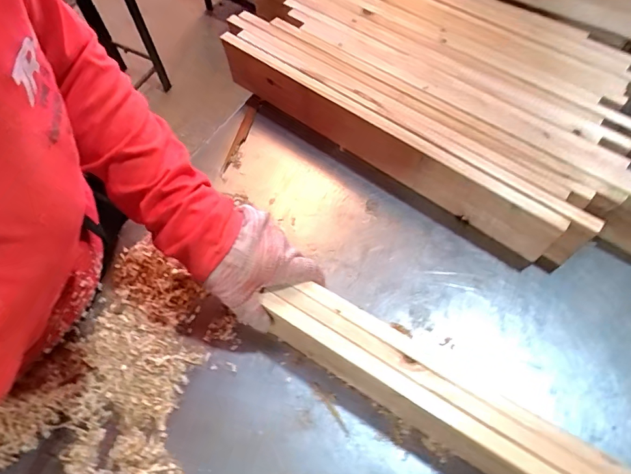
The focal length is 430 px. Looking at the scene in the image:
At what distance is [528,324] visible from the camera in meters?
0.455

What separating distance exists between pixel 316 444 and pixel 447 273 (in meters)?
0.230

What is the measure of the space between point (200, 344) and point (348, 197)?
24.9 centimetres

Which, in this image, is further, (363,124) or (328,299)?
(363,124)

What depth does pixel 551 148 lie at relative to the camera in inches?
18.30

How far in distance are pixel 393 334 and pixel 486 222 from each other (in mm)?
201

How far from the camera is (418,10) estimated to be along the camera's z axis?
58.9cm

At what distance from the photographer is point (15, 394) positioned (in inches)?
16.91

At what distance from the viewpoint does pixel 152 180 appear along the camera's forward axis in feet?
1.182

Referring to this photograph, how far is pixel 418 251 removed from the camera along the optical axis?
0.503 m

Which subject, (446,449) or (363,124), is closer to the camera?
(446,449)

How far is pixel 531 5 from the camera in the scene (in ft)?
1.886

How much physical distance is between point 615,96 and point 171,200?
49.6 centimetres

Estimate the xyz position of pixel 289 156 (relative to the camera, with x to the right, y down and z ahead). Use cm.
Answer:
(-3.6, -11.1, 58.9)

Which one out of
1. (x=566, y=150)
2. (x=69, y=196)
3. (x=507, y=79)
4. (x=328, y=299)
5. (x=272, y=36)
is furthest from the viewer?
(x=272, y=36)

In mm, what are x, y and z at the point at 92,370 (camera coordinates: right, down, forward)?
(-232, 139, 444)

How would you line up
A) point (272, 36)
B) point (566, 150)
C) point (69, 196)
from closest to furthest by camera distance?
point (69, 196) < point (566, 150) < point (272, 36)

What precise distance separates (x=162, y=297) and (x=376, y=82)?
0.362 metres

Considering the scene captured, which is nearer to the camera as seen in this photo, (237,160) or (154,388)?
(154,388)

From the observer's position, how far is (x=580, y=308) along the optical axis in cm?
45.7

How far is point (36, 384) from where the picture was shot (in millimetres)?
436

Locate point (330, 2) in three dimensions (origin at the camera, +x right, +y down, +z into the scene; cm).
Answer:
(2.1, -33.5, 61.1)

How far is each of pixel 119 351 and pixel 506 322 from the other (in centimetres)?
41.4
